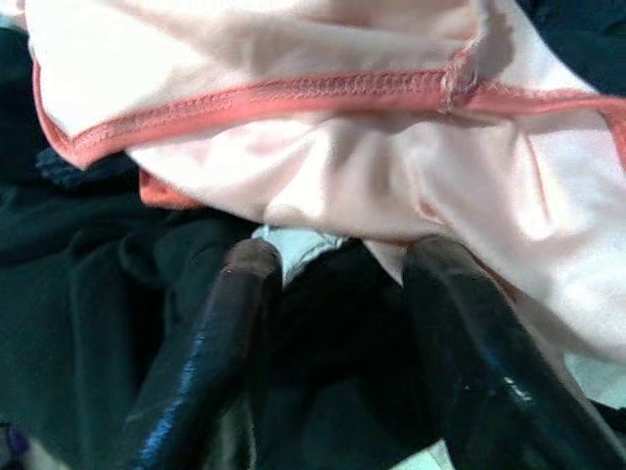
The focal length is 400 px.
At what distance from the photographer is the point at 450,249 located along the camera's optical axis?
9.3 cm

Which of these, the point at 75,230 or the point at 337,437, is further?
the point at 75,230

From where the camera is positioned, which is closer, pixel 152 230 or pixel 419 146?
pixel 419 146

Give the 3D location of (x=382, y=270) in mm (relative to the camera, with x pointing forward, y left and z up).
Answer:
(108, -17, -10)

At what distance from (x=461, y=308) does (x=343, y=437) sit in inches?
2.44

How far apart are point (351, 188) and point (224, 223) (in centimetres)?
4.7

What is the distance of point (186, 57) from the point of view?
4.00 inches

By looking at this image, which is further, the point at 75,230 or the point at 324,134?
the point at 75,230

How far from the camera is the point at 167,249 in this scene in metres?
0.128

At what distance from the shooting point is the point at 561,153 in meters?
0.100

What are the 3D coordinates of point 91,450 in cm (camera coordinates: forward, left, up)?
(11.5, 6.7, -6.4)

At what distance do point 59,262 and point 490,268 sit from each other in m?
0.141

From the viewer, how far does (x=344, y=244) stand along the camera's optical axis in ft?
0.348

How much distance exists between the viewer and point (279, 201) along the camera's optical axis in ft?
0.356

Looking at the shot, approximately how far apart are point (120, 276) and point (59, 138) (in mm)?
52

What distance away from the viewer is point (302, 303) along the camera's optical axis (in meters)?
0.106

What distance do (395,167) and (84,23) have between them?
0.316ft

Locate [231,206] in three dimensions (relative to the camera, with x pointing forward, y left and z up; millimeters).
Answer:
(113, 25, 8)

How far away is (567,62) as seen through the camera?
11.1cm

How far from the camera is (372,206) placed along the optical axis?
4.01 inches

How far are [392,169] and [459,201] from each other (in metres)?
0.018
